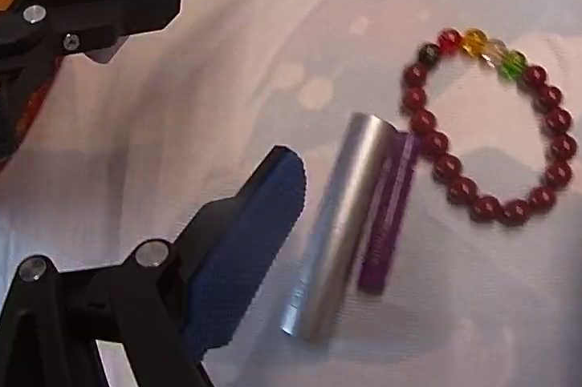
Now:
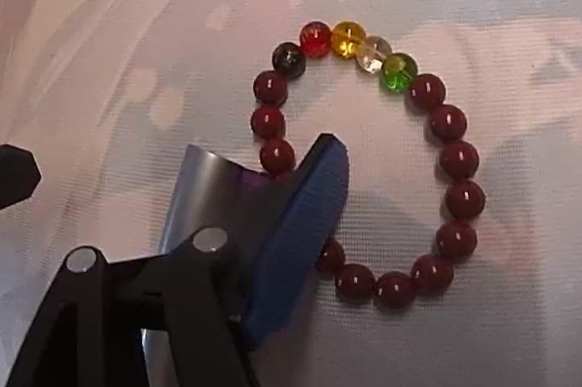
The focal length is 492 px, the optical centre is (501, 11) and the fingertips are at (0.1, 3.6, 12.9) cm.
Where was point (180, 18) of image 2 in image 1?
[323, 24]
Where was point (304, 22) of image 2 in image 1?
[440, 29]
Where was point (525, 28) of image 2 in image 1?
out of view
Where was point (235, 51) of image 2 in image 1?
[377, 50]
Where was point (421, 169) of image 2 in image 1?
[529, 129]
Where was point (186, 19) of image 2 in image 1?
[329, 26]
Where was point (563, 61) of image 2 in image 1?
out of view
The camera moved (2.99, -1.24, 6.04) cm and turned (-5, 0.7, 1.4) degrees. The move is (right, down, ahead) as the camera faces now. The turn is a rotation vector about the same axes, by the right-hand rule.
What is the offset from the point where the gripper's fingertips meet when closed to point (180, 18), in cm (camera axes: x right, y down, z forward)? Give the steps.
Same point in image 1: (323, 24)
Lens distortion: too large to triangulate
Depth by eye ≈ 14.3 cm
Right of the camera ≈ -11.0 cm
Down from the camera ≈ 0.2 cm
From the fingertips = (right, down, depth) - fingertips = (-11.0, 0.2, 14.3) - (0.1, 3.6, 12.9) = (-11.1, -3.4, 1.4) cm
Between the fingers? no
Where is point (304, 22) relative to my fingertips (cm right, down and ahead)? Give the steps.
Same point in image 1: (440, 29)
Lens distortion: too large to triangulate
Depth by eye ≈ 14.2 cm
Right of the camera ≈ -6.0 cm
Down from the camera ≈ 0.3 cm
From the fingertips = (right, down, depth) - fingertips = (-6.0, 0.3, 14.2) - (0.1, 3.6, 12.9) = (-6.1, -3.3, 1.3) cm
Between the fingers? no
